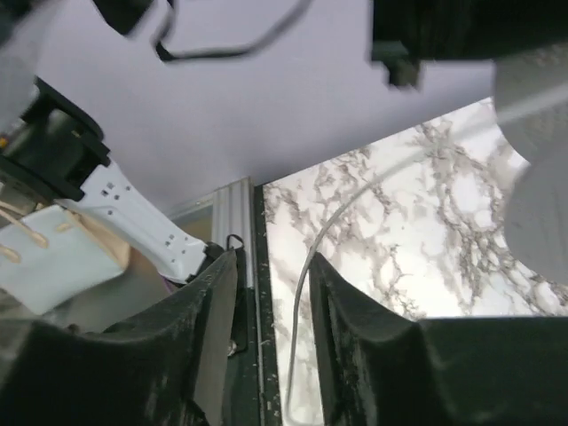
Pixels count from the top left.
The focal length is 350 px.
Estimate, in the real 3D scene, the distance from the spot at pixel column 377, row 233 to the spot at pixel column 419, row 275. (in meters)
~0.10m
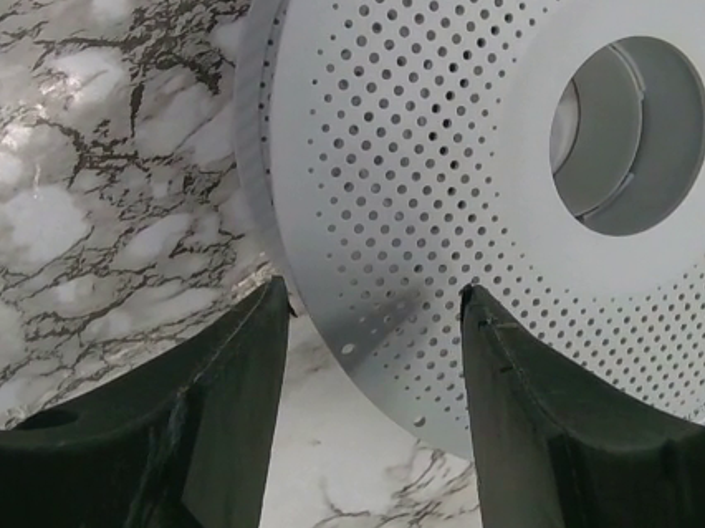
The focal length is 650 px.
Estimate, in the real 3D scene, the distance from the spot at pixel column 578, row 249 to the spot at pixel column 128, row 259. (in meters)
~0.13m
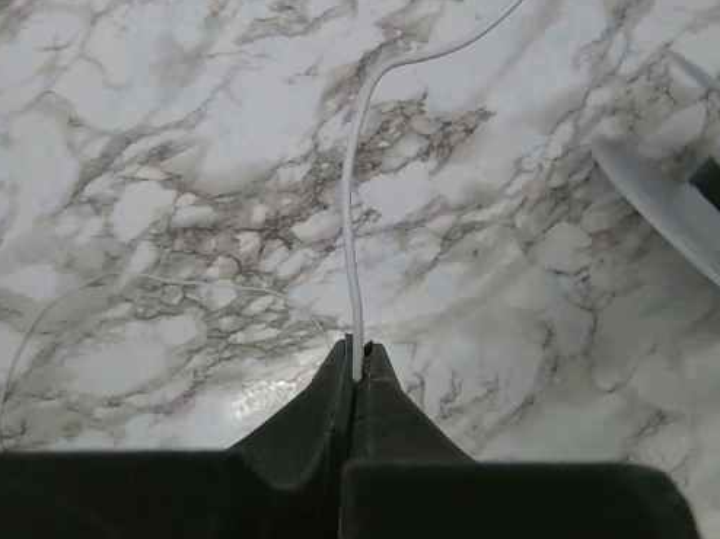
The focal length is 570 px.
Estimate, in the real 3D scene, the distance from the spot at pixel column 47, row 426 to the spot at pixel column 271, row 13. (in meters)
~0.38m
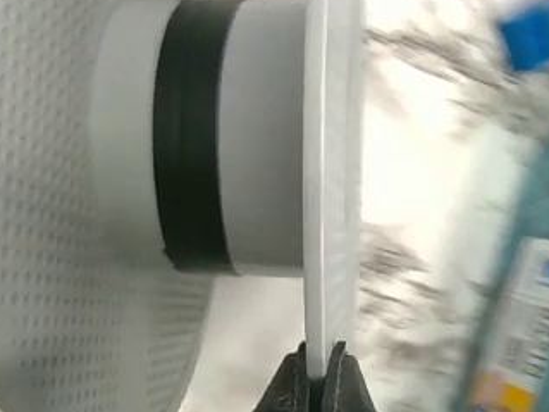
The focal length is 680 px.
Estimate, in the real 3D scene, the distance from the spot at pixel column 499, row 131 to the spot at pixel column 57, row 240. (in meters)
~0.31m
